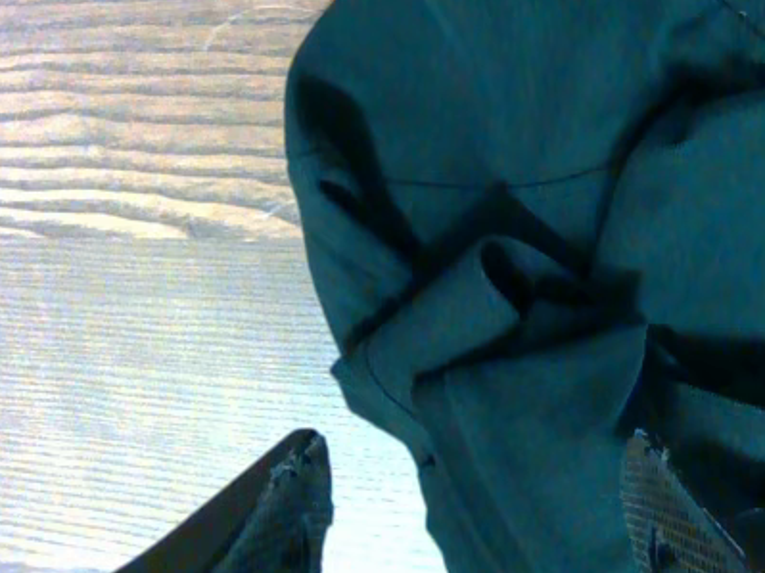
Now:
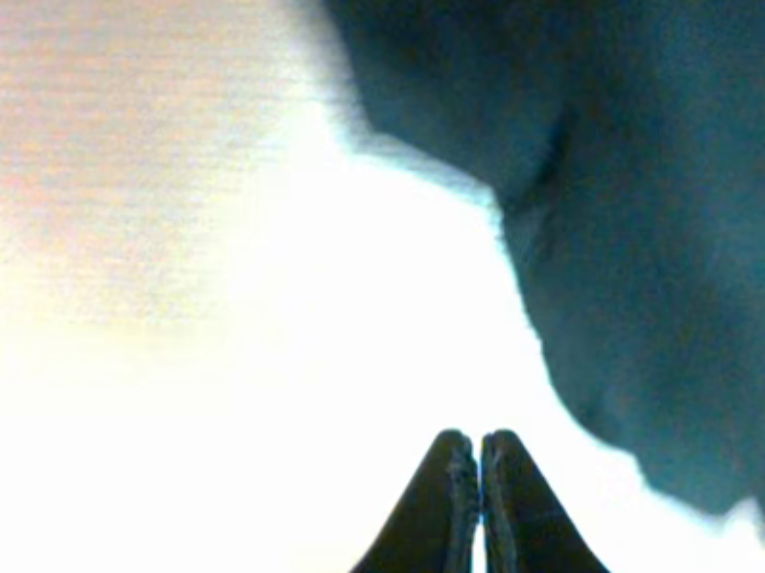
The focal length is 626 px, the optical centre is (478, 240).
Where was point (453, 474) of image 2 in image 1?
on the gripper
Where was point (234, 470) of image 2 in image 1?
out of view
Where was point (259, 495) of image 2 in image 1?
out of view
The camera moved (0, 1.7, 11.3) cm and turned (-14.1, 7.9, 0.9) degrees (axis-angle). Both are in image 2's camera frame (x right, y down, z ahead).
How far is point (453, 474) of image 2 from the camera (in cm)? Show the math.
Match in image 1: it moves with the camera, so can't triangulate
Depth ≈ 7.6 cm
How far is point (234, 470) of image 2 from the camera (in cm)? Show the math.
Match in image 1: out of view, so can't triangulate
Depth ≈ 21.4 cm
